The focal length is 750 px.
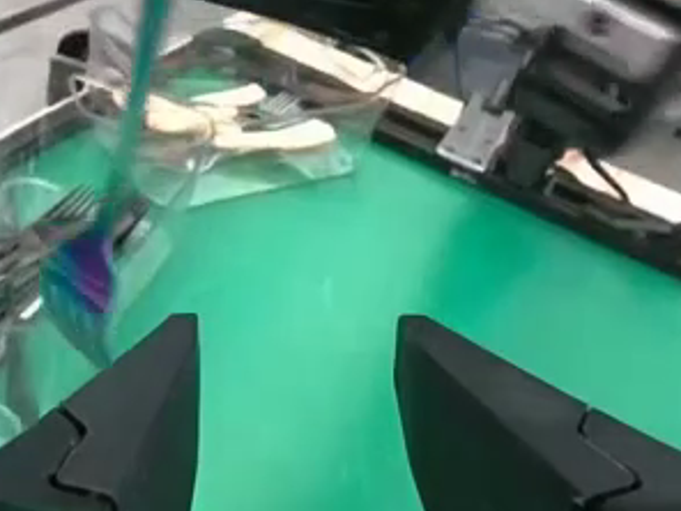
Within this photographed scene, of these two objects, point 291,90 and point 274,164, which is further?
point 291,90

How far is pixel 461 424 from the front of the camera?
0.281 ft

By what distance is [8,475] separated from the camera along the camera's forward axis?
5.9cm

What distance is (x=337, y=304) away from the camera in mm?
563

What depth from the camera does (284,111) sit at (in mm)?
736

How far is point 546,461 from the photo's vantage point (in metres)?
0.069

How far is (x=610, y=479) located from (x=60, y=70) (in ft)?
2.274

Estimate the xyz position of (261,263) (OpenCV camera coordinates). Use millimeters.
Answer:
(-63, 6, 574)

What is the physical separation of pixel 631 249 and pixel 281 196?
13.26 inches

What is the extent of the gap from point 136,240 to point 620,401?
0.372 metres

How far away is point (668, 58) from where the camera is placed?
0.587 ft

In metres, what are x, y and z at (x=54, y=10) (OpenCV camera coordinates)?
(-1.053, -0.903, 2.583)

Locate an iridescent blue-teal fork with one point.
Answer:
[83,272]

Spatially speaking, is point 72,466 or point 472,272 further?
point 472,272

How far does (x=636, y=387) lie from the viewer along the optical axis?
59.7cm

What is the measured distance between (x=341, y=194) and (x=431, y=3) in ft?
1.641

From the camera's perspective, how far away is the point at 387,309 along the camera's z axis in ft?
1.898
